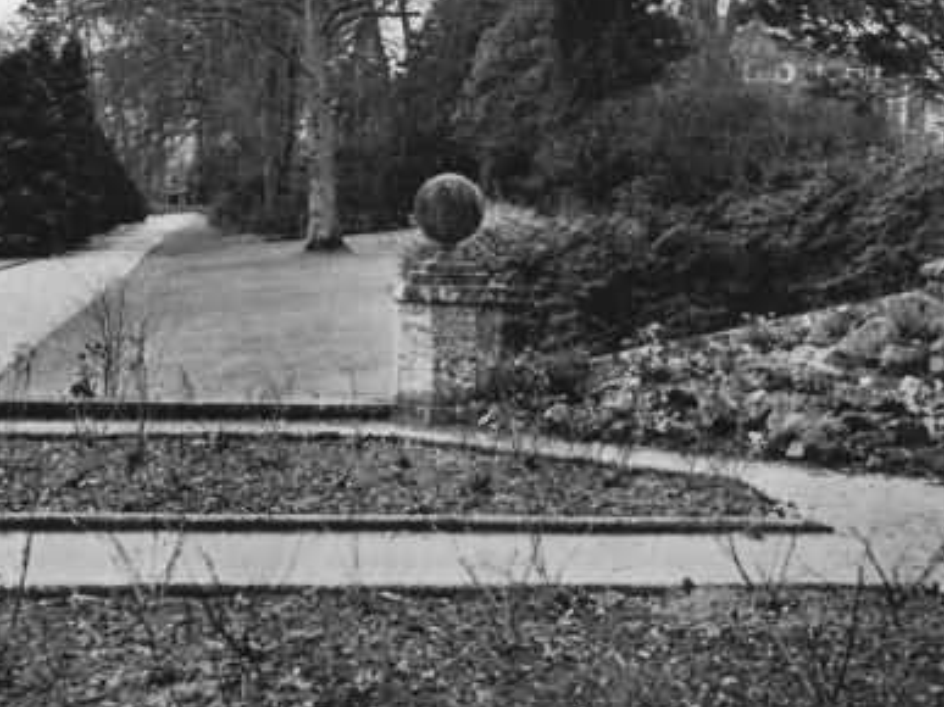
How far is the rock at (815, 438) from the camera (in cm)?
678.5
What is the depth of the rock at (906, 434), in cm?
677.9
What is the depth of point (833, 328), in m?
8.938
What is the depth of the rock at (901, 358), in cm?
794.1
